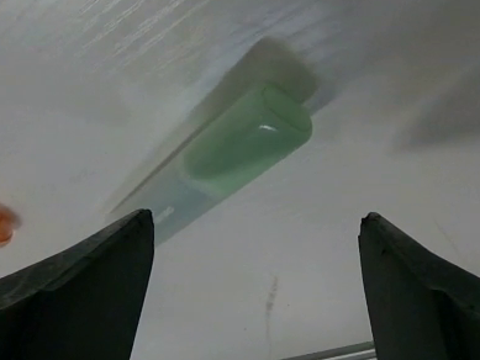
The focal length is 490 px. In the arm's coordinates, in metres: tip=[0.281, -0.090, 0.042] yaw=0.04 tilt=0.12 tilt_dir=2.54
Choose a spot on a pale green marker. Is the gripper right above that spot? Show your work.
Pale green marker: at (267, 126)
Going straight down, the gripper lands at: (261, 182)
Error right in the picture ≈ 0.002 m
Error up in the picture ≈ 0.026 m
Picture right, in the arm's axes = (cos(yaw), sin(yaw)) = (cos(0.04), sin(0.04)) = (0.999, 0.040)
Picture up, in the arm's axes = (-sin(yaw), cos(yaw)) = (-0.040, 0.999)
Move = error right · picture right + error up · picture up = 0.002 · (0.999, 0.040) + 0.026 · (-0.040, 0.999) = (0.001, 0.026) m
Target = tip + move = (0.281, -0.090) + (0.001, 0.026) = (0.282, -0.064) m
Distance to move = √(0.001² + 0.026²) = 0.026 m
Lined up (within 0.02 m)? 0.026 ≥ 0.02, so no
